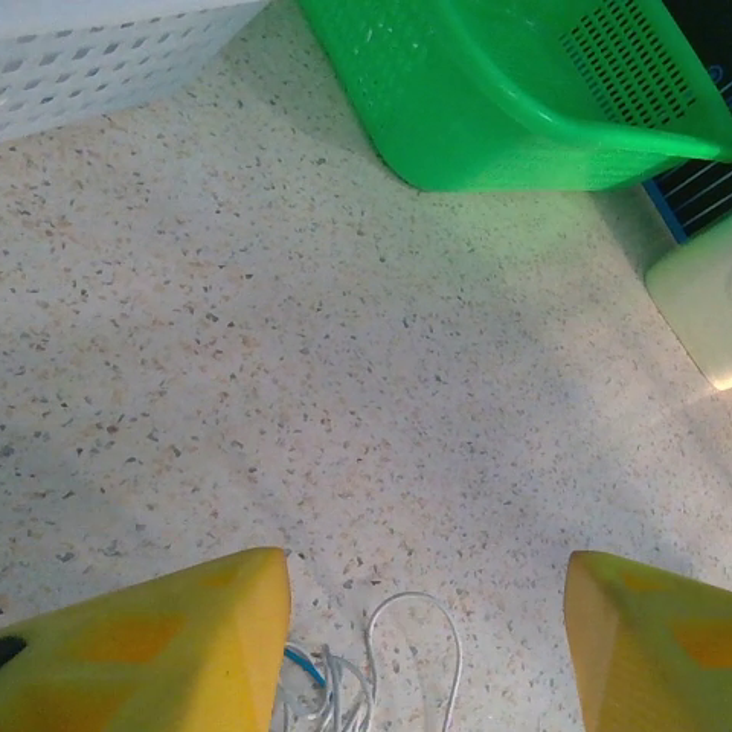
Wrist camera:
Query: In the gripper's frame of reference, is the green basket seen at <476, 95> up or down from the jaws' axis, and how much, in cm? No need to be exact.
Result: The TCP, moving up or down in the gripper's frame to center on the green basket seen at <476, 95>, needs to go 6 cm up.
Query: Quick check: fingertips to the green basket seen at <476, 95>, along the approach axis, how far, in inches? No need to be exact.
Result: Only counting the approach direction, the green basket seen at <476, 95> is forward of the fingertip plane by 9 in.
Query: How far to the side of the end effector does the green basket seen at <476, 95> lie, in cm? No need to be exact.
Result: Compared with the fingertips, the green basket seen at <476, 95> sits off to the side by 2 cm to the right.
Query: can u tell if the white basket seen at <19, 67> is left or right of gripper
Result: Measured against the claw, the white basket seen at <19, 67> lies left.
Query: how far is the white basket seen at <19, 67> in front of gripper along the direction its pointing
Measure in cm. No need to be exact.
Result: Only counting the approach direction, the white basket seen at <19, 67> is forward of the fingertip plane by 10 cm.
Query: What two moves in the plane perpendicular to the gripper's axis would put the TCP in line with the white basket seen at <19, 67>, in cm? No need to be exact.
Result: The sideways and vertical offset from the gripper's axis to the white basket seen at <19, 67> is 11 cm to the left and 7 cm up.
